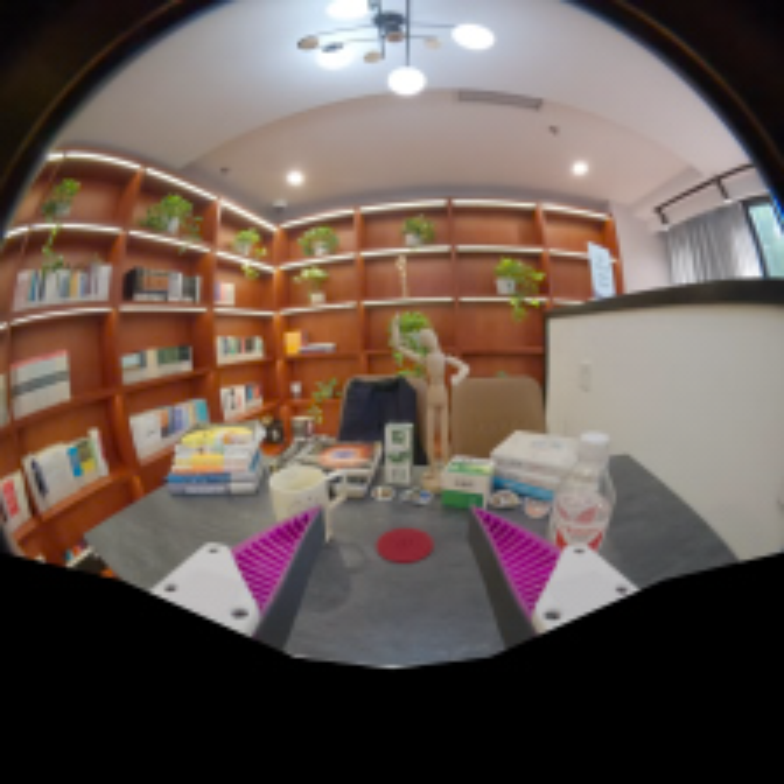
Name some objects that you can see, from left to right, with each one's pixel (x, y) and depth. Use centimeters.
- wooden bookshelf: [288, 306], 273.2 cm
- white mug: [295, 488], 46.4 cm
- green potted plant: [313, 278], 248.1 cm
- green potted plant: [316, 239], 237.3 cm
- green and white box: [397, 435], 61.9 cm
- red round coaster: [400, 544], 43.8 cm
- green potted plant: [418, 229], 224.5 cm
- wooden mannequin figure: [435, 425], 61.1 cm
- green and white box: [463, 481], 51.5 cm
- beige chair: [484, 411], 116.5 cm
- clear plastic bottle: [586, 498], 22.1 cm

